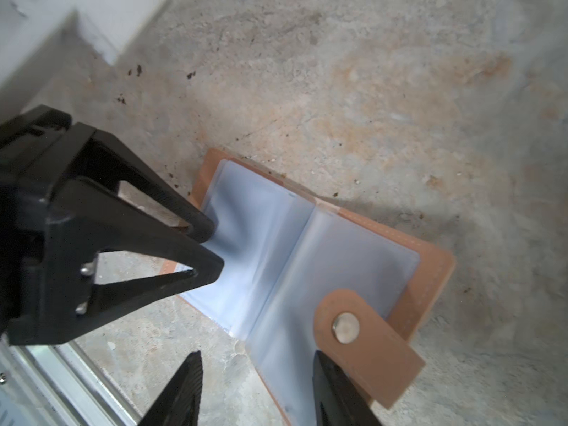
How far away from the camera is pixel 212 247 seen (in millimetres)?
163

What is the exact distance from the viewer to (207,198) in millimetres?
169

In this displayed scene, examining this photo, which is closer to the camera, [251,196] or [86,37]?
[86,37]

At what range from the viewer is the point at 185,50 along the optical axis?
180 mm

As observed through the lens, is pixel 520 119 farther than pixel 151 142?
No

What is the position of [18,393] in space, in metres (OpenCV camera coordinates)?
(-0.255, 0.162, 0.189)

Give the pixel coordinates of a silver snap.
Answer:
[345, 327]

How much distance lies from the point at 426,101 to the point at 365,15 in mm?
62

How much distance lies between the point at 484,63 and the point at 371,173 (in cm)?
7.7

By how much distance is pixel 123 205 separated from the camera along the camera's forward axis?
9.1 centimetres

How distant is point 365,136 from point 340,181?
0.029 metres

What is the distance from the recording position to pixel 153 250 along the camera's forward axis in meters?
0.098

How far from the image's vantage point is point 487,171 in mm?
147

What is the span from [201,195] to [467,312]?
0.589 feet

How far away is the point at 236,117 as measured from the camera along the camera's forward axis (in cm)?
17.2

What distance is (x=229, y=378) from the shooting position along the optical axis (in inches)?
6.50

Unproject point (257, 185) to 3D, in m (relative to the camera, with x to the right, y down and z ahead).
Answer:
(-0.019, -0.016, 0.157)

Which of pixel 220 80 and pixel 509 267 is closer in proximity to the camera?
pixel 509 267
